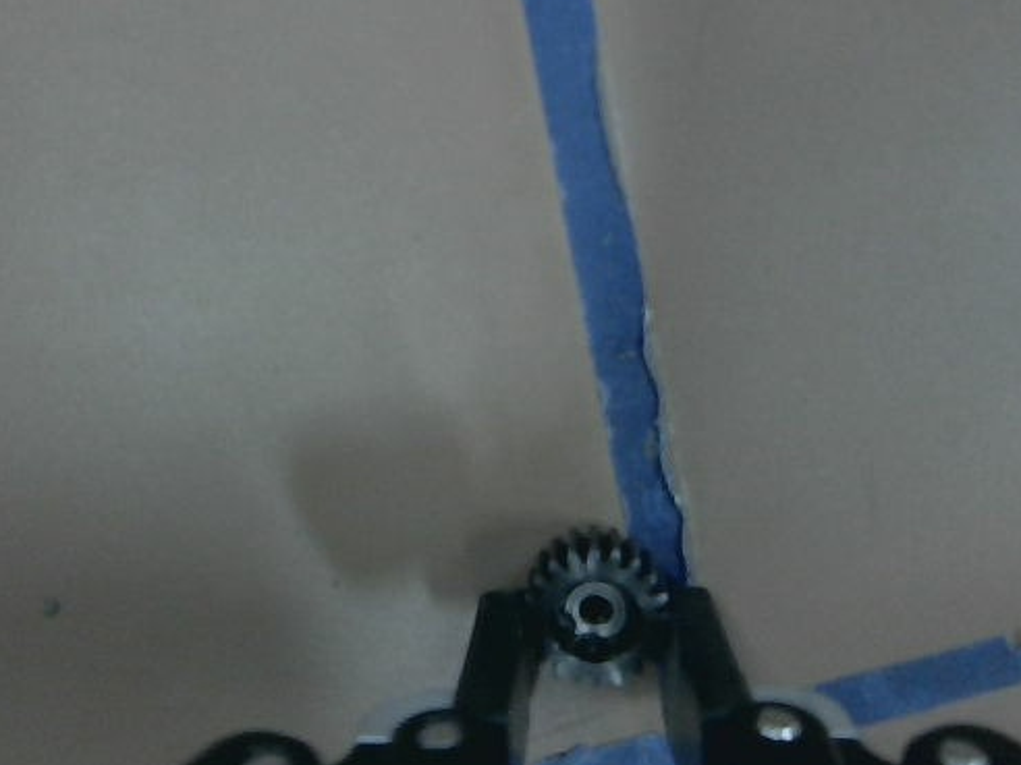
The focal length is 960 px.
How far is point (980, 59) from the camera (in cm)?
14.5
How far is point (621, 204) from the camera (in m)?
0.144
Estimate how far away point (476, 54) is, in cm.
13.8
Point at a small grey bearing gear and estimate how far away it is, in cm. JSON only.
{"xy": [598, 589], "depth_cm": 14.7}
